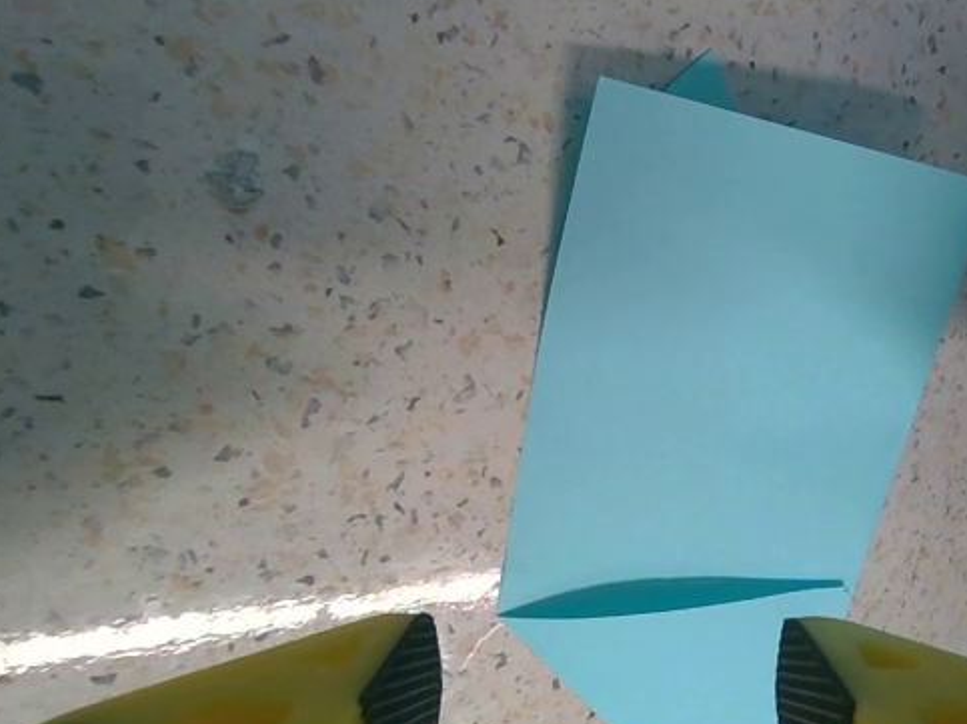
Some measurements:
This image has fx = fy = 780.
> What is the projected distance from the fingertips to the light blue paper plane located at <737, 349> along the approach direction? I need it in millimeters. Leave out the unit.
84
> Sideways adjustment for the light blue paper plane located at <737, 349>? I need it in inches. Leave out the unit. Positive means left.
-1
